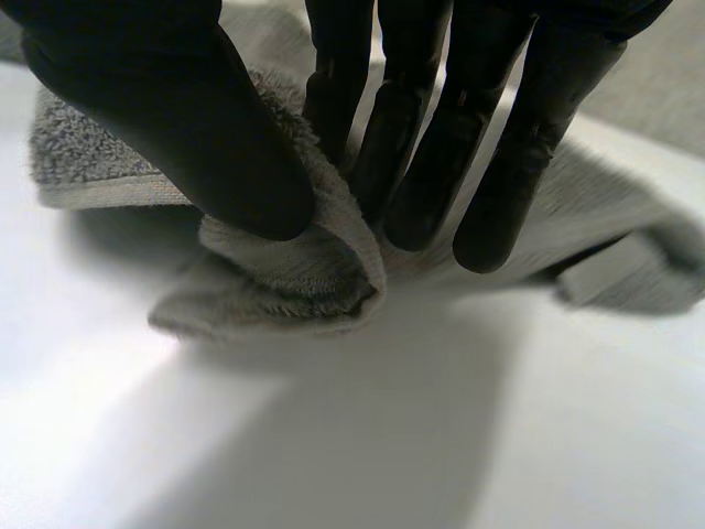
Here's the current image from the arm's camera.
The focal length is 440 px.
Query: is pixel (576, 136) further away than 100 centimetres from cam
Result: No.
Query: What depth would a depth sensor at the camera report for pixel (632, 90)? No need to be exact. Spell it out.
Result: Fifty-eight centimetres.
Query: In three-dimensional space, how far apart are pixel (676, 186) and pixel (659, 39)? No need to be exact. Spell it out.
Result: Twenty-two centimetres.
Query: Is pixel (676, 186) more in the foreground than pixel (659, 39)?
Result: Yes.
Query: Judging from the image, how far is pixel (669, 87) from pixel (639, 127)? No need to be exact. Spell it out.
Result: Six centimetres.
Query: Need depth of pixel (669, 87) from the camera. No need to be exact. Spell it out.
Result: Fifty-six centimetres.
Query: Depth estimate for pixel (614, 152), please. No need to be exact. Spell it out.
Result: Fifty-two centimetres.
